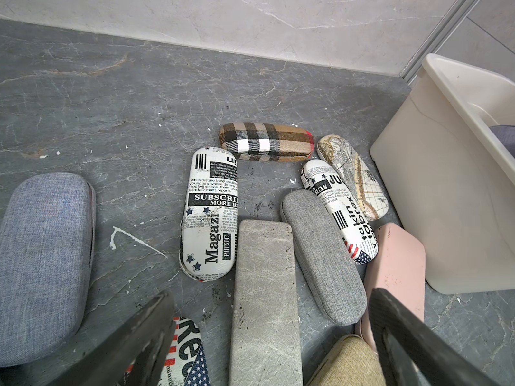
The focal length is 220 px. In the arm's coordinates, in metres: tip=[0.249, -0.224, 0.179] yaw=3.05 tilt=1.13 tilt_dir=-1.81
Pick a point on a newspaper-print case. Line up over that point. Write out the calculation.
Newspaper-print case: at (339, 211)
Spot straight below the gripper: (231, 332)
Error right in the picture ≈ 0.134 m
Error up in the picture ≈ 0.136 m
Picture right, in the arm's axes = (cos(yaw), sin(yaw)) = (cos(3.05), sin(3.05)) = (-0.996, 0.091)
Picture up, in the arm's axes = (-sin(yaw), cos(yaw)) = (-0.091, -0.996)
Move = error right × picture right + error up × picture up = 0.134 × (-0.996, 0.091) + 0.136 × (-0.091, -0.996) = (-0.146, -0.123) m
Target = tip + move = (0.249, -0.224) + (-0.146, -0.123) = (0.103, -0.347) m
Length of the move = √((-0.146)² + (-0.123)²) = 0.191 m
Lined up before moving (within 0.02 m)? 0.191 ≥ 0.02, so no
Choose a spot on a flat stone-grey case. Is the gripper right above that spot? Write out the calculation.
Flat stone-grey case: at (266, 267)
Spot straight below the gripper: (231, 332)
Error right in the picture ≈ 0.030 m
Error up in the picture ≈ 0.056 m
Picture right, in the arm's axes = (cos(yaw), sin(yaw)) = (cos(3.05), sin(3.05)) = (-0.996, 0.091)
Picture up, in the arm's axes = (-sin(yaw), cos(yaw)) = (-0.091, -0.996)
Move = error right × picture right + error up × picture up = 0.030 × (-0.996, 0.091) + 0.056 × (-0.091, -0.996) = (-0.035, -0.053) m
Target = tip + move = (0.249, -0.224) + (-0.035, -0.053) = (0.214, -0.277) m
Length of the move = √((-0.035)² + (-0.053)²) = 0.064 m
Lined up (within 0.02 m)? 0.064 ≥ 0.02, so no
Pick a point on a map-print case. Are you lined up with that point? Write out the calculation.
Map-print case: at (352, 176)
Spot straight below the gripper: (231, 332)
Error right in the picture ≈ 0.169 m
Error up in the picture ≈ 0.199 m
Picture right, in the arm's axes = (cos(yaw), sin(yaw)) = (cos(3.05), sin(3.05)) = (-0.996, 0.091)
Picture up, in the arm's axes = (-sin(yaw), cos(yaw)) = (-0.091, -0.996)
Move = error right × picture right + error up × picture up = 0.169 × (-0.996, 0.091) + 0.199 × (-0.091, -0.996) = (-0.186, -0.183) m
Target = tip + move = (0.249, -0.224) + (-0.186, -0.183) = (0.063, -0.407) m
Length of the move = √((-0.186)² + (-0.183)²) = 0.261 m
Lined up (within 0.02 m)? 0.261 ≥ 0.02, so no
